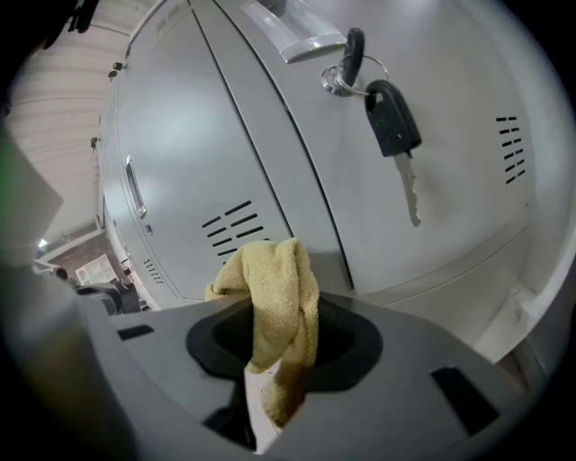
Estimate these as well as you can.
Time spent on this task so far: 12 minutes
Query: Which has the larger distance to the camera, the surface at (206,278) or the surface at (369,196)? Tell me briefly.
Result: The surface at (206,278), it's more distant.
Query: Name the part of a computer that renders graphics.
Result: The GPU
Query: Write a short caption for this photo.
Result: Wiping down grey metal lockers
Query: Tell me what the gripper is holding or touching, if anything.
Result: The gripper is holding a yellow cloth.
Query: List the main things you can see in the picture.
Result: Yellow cloth, grey lockers, keys, vent slots, gripper
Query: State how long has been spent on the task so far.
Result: 12 minutes
